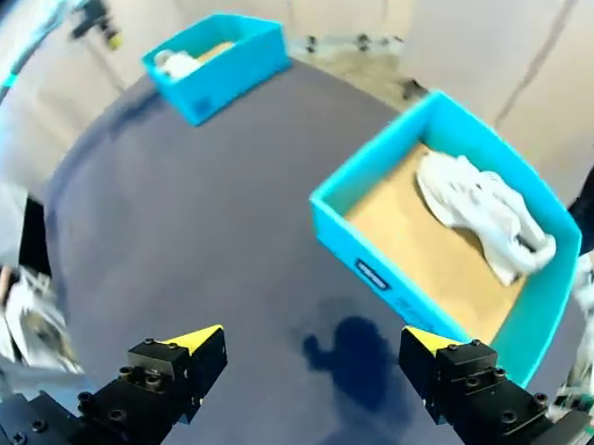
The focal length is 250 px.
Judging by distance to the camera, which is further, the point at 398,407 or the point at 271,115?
the point at 271,115

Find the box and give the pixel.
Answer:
[355,258]

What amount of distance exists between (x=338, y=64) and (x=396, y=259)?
6.383 feet

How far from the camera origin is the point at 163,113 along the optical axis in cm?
58.5

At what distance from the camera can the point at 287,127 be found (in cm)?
49.1

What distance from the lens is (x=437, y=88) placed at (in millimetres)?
1344

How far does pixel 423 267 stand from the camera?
352 mm

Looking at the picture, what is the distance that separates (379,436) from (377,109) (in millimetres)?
641

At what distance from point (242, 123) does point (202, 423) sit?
61.3 centimetres

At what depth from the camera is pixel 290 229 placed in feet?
1.336

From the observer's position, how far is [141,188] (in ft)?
1.610

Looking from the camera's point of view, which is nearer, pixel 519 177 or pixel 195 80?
pixel 519 177

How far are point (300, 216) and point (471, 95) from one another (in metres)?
1.565

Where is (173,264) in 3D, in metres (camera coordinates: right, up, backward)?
(-0.231, -0.074, -0.412)

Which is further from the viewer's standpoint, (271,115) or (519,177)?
(271,115)

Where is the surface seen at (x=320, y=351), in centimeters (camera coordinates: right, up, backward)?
(3.3, -19.4, -33.2)

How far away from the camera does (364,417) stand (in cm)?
28.1

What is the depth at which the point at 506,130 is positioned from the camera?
1069 mm
